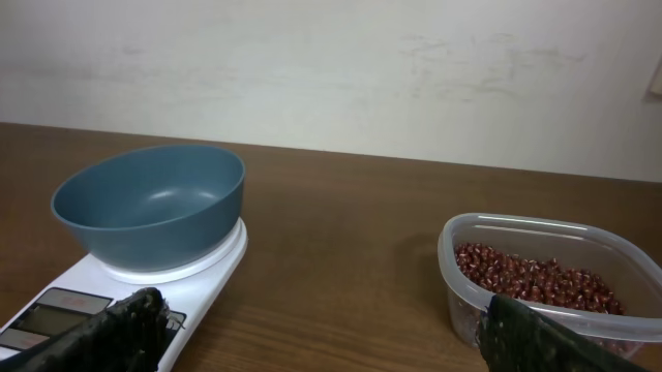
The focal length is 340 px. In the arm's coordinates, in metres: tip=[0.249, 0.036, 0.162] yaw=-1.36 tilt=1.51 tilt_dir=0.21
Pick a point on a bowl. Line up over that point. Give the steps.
Bowl: at (148, 207)
Where the gripper would land: below the picture
Error right in the picture ≈ -0.209 m
Error up in the picture ≈ 0.261 m
Picture right, in the arm's axes = (cos(yaw), sin(yaw)) = (cos(-1.36), sin(-1.36)) = (0.209, -0.978)
Picture up, in the arm's axes = (-sin(yaw), cos(yaw)) = (0.978, 0.209)
Move = error right · picture right + error up · picture up = -0.209 · (0.209, -0.978) + 0.261 · (0.978, 0.209) = (0.212, 0.259) m
Goal = tip + move = (0.249, 0.036) + (0.212, 0.259) = (0.461, 0.295) m
Distance to move = √(0.212² + 0.259²) = 0.335 m
Lined up before the move (within 0.02 m)? 0.335 ≥ 0.02, so no
